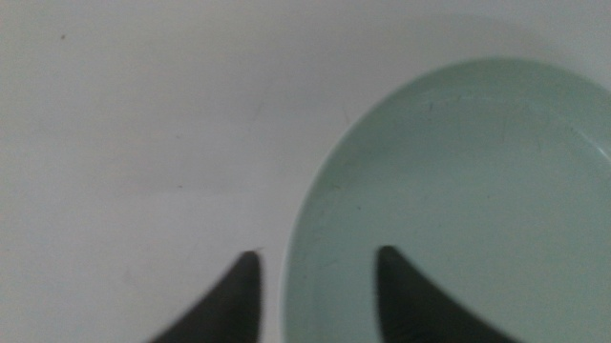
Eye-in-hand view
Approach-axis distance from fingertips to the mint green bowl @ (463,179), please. 0.07 metres.
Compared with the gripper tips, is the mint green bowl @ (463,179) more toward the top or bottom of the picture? Top.
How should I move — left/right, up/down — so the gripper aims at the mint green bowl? 0.06 metres right and 0.00 metres up.
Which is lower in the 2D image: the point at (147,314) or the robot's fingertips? The point at (147,314).
